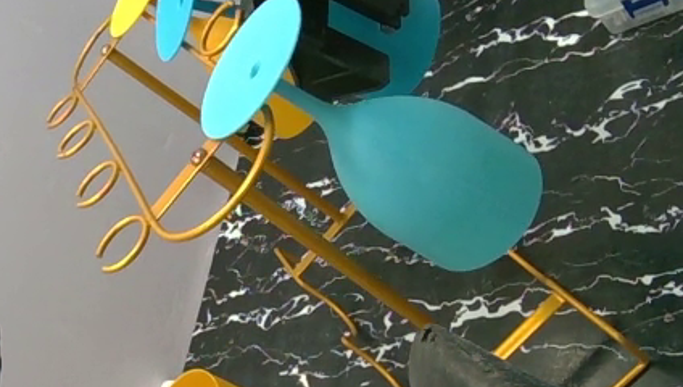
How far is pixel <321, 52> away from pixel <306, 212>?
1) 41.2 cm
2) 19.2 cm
1
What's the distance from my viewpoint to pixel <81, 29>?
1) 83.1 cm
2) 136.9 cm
1
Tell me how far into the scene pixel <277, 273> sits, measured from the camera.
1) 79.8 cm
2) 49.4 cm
1
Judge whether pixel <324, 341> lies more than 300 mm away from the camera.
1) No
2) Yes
2
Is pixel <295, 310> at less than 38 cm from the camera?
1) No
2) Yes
1
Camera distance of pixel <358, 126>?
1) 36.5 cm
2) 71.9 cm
1
